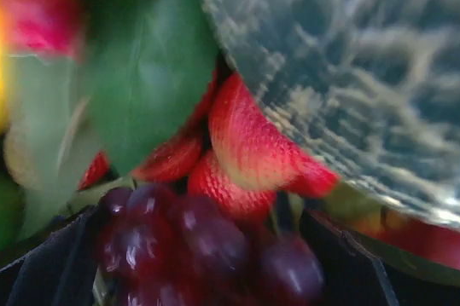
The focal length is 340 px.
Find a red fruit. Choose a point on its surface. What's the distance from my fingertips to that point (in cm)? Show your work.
Where the fingertips would meet: pixel (201, 219), depth ≈ 14.9 cm
Red fruit: pixel (237, 202), depth ≈ 11.6 cm
Forward = object depth − fingertip depth = 11.6 − 14.9 = -3.3 cm
Right of the fingertips ≈ 1.3 cm
Down from the fingertips ≈ -1.0 cm
Total distance = √(forward² + right² + down²) = √((-3.3)² + 1.3² + (-1.0)²) = 3.7 cm
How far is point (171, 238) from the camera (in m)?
0.107
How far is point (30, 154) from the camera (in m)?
0.094
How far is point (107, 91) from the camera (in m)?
0.083
